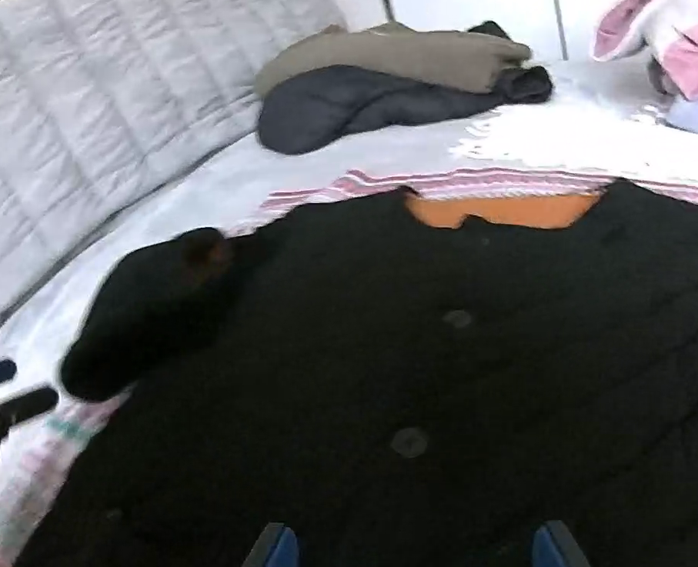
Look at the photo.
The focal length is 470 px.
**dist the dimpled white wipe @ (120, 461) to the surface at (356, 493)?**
not found

